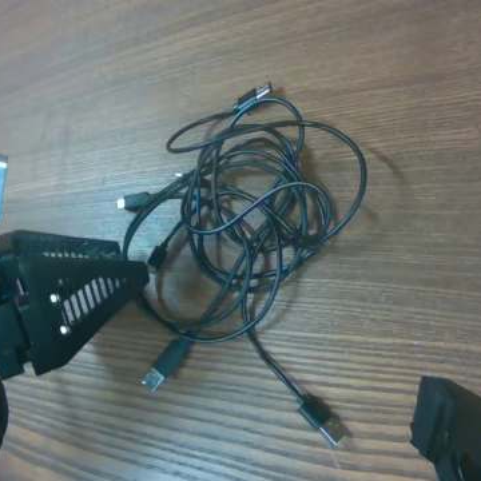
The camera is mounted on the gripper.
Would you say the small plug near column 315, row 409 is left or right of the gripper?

right

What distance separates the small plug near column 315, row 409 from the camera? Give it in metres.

0.258 m

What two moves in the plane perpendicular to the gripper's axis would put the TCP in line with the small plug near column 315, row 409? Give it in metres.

right by 0.058 m, down by 0.128 m

